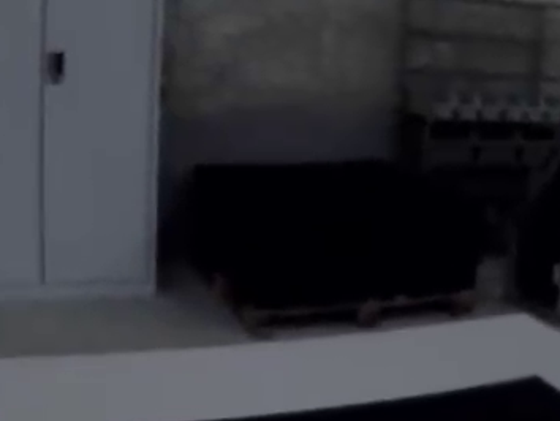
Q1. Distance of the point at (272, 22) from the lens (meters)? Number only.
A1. 3.98

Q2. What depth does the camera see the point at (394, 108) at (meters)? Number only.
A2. 4.29

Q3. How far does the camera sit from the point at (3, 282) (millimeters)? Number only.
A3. 3542

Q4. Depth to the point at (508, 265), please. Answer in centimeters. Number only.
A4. 400

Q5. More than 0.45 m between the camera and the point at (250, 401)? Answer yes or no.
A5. Yes.

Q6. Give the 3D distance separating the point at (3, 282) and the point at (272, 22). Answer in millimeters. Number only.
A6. 1700

